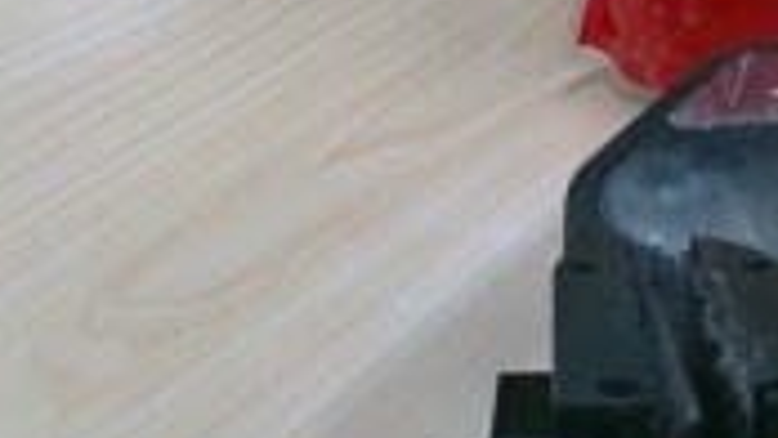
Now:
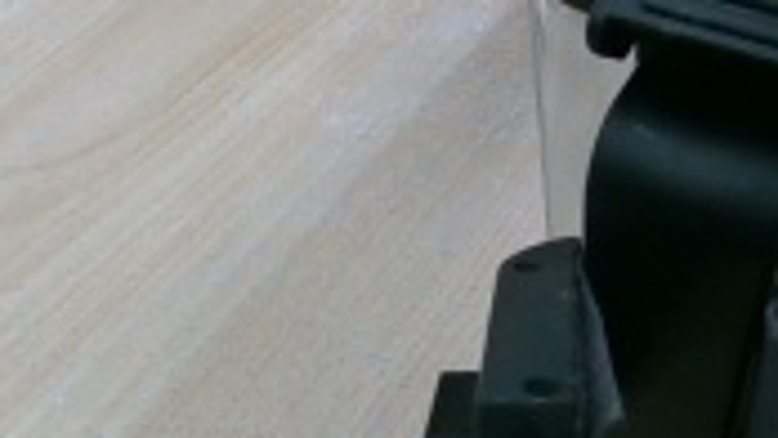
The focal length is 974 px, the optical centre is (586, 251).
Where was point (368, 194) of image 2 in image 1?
[421, 371]
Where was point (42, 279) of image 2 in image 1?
[164, 398]
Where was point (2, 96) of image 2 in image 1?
[148, 232]
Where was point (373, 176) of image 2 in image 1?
[426, 355]
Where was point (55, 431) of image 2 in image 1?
out of view
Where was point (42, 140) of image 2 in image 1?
[175, 278]
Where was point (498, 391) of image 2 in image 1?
on the gripper
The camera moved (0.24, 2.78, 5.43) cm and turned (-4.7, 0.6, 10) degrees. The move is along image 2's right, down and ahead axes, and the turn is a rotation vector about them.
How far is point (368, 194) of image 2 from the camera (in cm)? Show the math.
Match in image 1: (421, 371)
Lens distortion: small
Corrected for the turn = (421, 371) rotated by (4.7, -0.6, -10) degrees = (428, 319)
Disparity in y = 319 - 194 = 125 px
Pixels from centre = 319 - 251 = 68 px
Depth = (focal length * move down - pixels from centre * move ahead) / disparity = (974 * 2.78 - 68 * 5.43) / 125 = (2707.72 - 369.24) / 125 = 2338.48 / 125 = 18.7 cm
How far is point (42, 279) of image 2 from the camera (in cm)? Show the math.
Match in image 1: (164, 398)
Lens distortion: small
Corrected for the turn = (164, 398) rotated by (4.7, -0.6, -10) degrees = (182, 389)
Disparity in x = 182 - 42 = 140 px
Pixels from centre = 182 - 586 = -404 px
Depth = (focal length * move right - pixels from centre * move ahead) / disparity = (974 * 0.24 - (-404) * 5.43) / 140 = (233.76 - (-2193.72)) / 140 = 2427.48 / 140 = 17.3 cm
